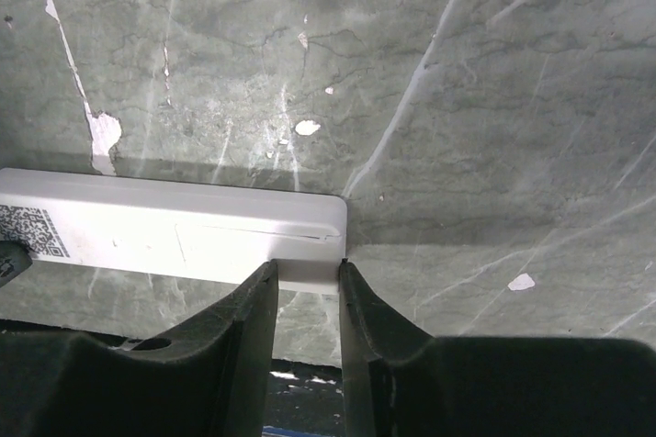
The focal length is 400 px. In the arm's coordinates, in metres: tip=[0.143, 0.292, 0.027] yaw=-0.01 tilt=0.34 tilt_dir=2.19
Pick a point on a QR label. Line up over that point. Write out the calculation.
QR label: pixel (24, 224)
Going straight down, the gripper lands at: (306, 268)
Error right in the image ≈ -0.114 m
Error up in the image ≈ 0.008 m
Image right, in the arm's axes = (cos(yaw), sin(yaw)) = (cos(-0.01), sin(-0.01)) = (1.000, -0.010)
Image up, in the arm's axes = (-sin(yaw), cos(yaw)) = (0.010, 1.000)
Move = error right × image right + error up × image up = -0.114 × (1.000, -0.010) + 0.008 × (0.010, 1.000) = (-0.114, 0.009) m
New position = tip + move = (0.143, 0.292) + (-0.114, 0.009) = (0.029, 0.301) m
Distance to move = √((-0.114)² + 0.009²) = 0.114 m
Lined up already (within 0.02 m)? 0.114 ≥ 0.02, so no
